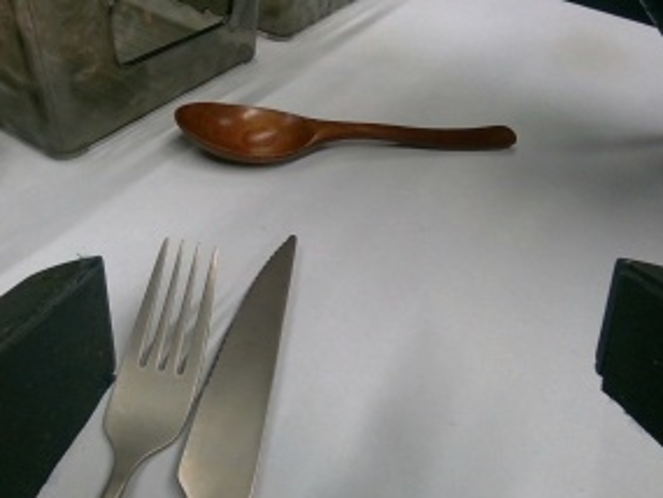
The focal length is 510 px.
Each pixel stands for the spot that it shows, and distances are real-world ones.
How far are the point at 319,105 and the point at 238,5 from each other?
0.227 feet

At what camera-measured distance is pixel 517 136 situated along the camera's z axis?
298 mm

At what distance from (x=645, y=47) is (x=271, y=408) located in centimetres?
46.7

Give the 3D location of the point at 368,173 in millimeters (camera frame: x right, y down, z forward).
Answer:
(18, -37, 248)

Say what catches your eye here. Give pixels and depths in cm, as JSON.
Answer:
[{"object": "brown wooden spoon", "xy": [282, 136], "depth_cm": 23.6}, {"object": "metal knife", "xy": [240, 371], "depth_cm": 15.7}, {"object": "metal fork", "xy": [166, 347], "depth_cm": 16.3}]

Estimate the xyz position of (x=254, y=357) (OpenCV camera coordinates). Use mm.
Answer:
(-25, 35, 161)

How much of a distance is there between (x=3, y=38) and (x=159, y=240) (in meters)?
0.10

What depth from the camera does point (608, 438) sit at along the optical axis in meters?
0.17

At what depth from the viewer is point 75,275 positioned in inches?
2.91

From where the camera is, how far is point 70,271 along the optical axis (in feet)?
0.25

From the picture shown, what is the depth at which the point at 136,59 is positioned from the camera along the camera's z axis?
0.22 m

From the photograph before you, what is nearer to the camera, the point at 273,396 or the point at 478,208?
the point at 273,396

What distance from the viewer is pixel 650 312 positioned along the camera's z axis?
7.6 cm

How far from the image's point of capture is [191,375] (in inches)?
6.08

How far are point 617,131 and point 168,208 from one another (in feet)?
0.92

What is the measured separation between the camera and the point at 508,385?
176 millimetres

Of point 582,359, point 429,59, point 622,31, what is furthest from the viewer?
point 622,31

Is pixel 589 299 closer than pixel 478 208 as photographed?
Yes
